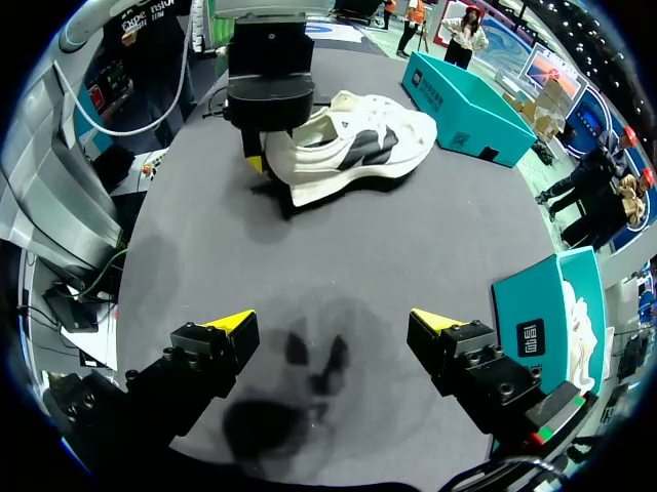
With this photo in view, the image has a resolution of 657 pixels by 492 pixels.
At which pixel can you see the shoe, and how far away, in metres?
[354,149], 0.270 metres

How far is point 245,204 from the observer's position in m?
0.31

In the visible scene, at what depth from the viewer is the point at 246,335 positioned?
96 millimetres

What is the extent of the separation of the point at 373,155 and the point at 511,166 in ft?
1.71

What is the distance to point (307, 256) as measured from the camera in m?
0.29

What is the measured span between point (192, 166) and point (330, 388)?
43.1cm

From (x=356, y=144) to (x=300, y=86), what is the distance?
0.14 m

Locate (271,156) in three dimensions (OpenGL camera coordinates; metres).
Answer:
(-0.073, 0.094, -0.240)

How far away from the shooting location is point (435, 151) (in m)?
0.43

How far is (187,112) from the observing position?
1.09 meters

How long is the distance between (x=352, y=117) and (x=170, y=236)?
12.96 inches

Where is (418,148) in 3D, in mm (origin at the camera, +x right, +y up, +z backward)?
(136, 139, -308)

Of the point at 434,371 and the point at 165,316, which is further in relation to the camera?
the point at 165,316

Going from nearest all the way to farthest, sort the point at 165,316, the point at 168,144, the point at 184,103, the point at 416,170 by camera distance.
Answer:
the point at 165,316, the point at 416,170, the point at 184,103, the point at 168,144

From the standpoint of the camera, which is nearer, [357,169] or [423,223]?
[357,169]

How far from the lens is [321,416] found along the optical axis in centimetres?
19.6

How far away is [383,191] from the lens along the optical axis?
355mm

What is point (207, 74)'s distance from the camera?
200.0 cm
